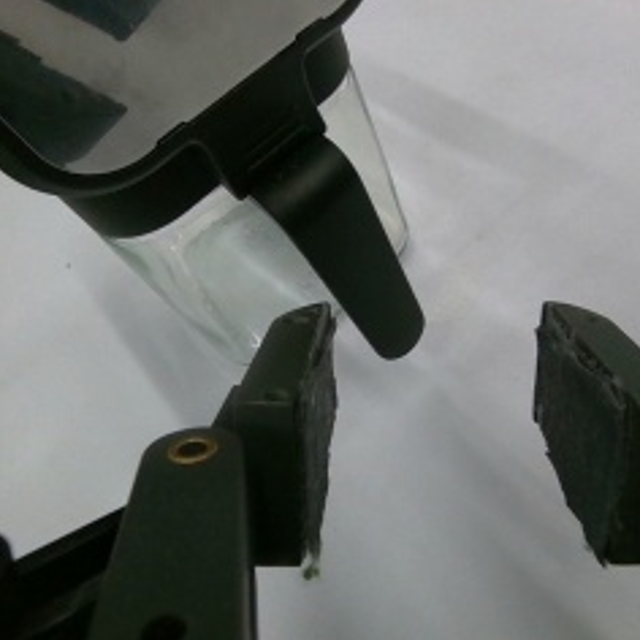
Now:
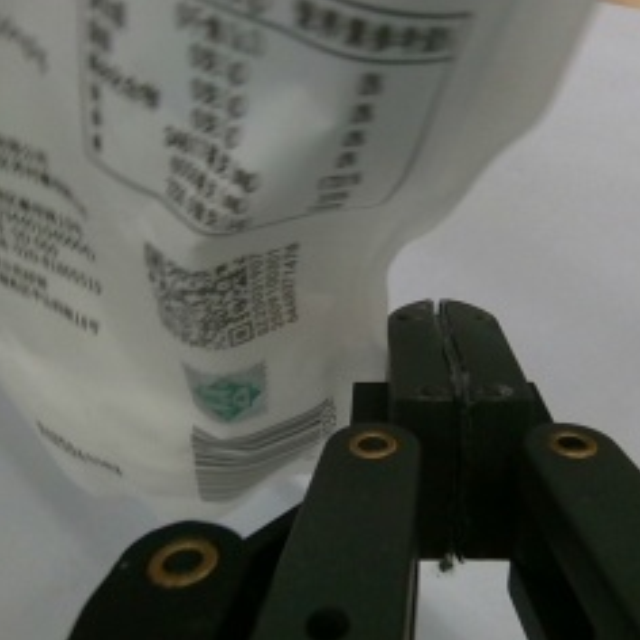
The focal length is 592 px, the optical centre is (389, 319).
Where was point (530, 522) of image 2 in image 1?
on the gripper
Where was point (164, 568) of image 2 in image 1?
on the gripper
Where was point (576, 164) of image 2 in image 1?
out of view
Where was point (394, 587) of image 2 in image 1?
on the gripper
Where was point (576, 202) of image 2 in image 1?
out of view
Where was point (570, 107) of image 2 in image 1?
out of view
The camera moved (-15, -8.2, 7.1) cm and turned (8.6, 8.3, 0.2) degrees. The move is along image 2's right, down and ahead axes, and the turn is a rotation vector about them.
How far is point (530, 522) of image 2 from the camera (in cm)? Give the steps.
Same point in image 1: it moves with the camera, so can't triangulate
Estimated depth ≈ 7.6 cm
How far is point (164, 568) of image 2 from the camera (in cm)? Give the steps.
Same point in image 1: it moves with the camera, so can't triangulate
Estimated depth ≈ 5.8 cm
